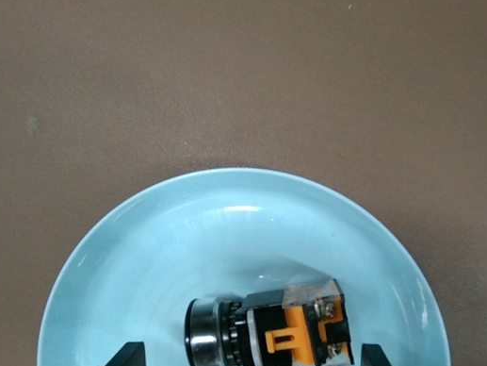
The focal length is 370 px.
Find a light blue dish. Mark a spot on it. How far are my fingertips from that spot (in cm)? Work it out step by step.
Where the fingertips would meet: at (253, 364), depth ≈ 16.4 cm
Light blue dish: at (240, 231), depth ≈ 16.6 cm
Ahead = object depth - fingertip depth = 16.6 - 16.4 = 0.2 cm
Right of the fingertips ≈ -0.6 cm
Down from the fingertips ≈ -6.0 cm
Distance = sqrt(ahead^2 + right^2 + down^2) = sqrt(0.2^2 + (-0.6)^2 + (-6.0)^2) = 6.0 cm
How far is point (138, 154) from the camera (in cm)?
17.7
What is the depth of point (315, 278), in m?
0.167
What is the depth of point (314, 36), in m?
0.170
